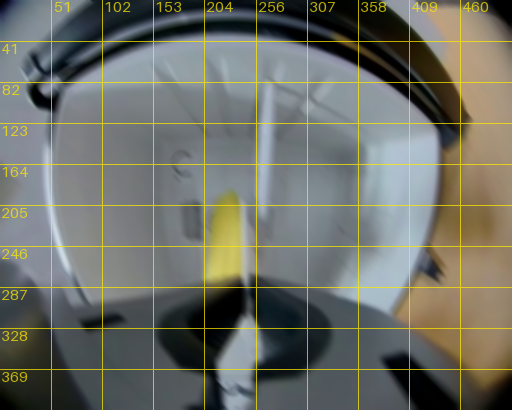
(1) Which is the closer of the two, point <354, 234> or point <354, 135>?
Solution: Point <354, 135>.
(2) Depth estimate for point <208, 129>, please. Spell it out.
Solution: Eight inches.
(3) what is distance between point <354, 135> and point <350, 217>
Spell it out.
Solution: Six inches.
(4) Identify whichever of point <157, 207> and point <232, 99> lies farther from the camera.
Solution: Point <157, 207>.
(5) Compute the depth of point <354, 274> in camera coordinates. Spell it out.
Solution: Nine inches.
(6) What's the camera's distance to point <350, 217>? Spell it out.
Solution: Ten inches.
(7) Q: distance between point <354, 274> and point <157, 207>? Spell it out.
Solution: Sixteen inches.
